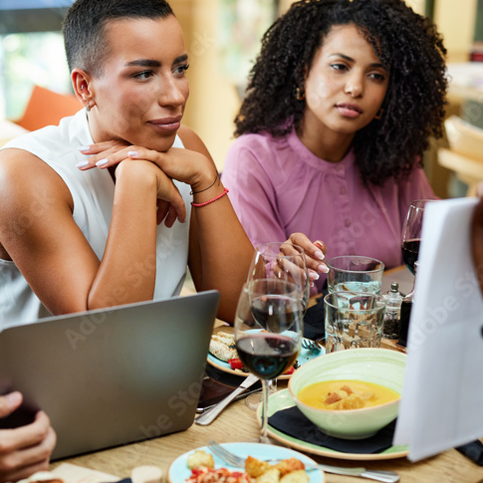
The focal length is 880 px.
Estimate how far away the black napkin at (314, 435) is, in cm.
129.6
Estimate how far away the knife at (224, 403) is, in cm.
138.3
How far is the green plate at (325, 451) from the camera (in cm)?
125.6
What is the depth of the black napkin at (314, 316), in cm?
172.1
